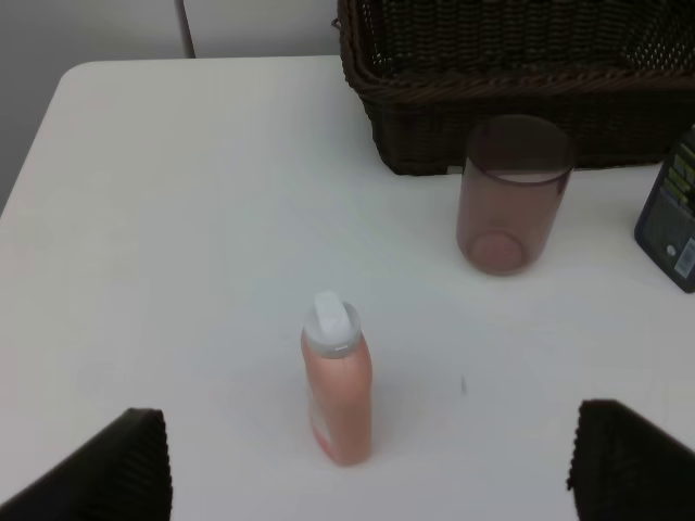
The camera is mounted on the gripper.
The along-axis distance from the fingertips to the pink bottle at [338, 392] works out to 7 in.
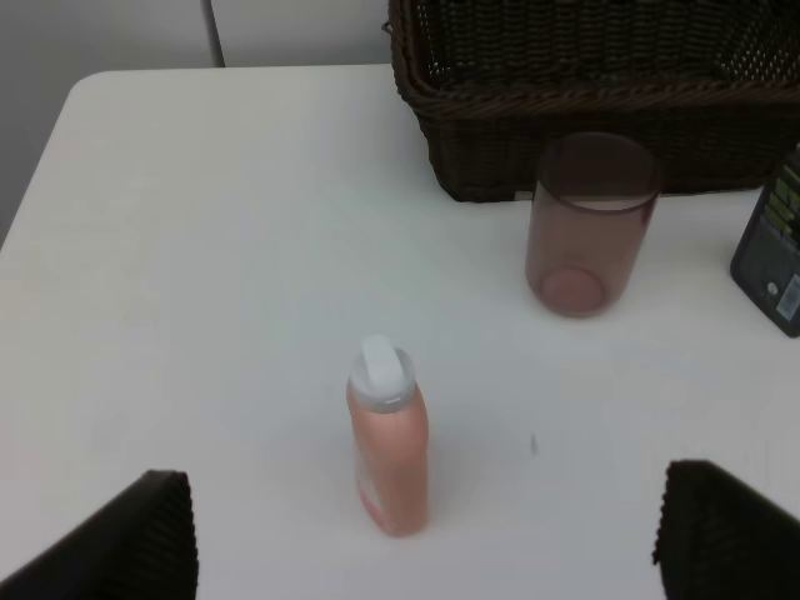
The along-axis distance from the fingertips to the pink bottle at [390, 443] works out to 7 in.
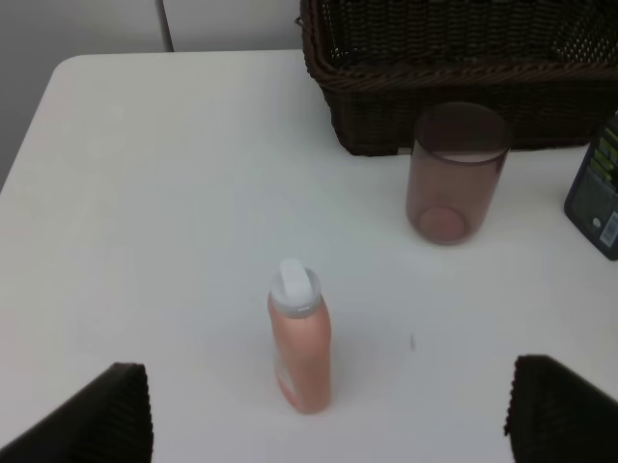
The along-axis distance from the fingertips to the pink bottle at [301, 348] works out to 7 in.
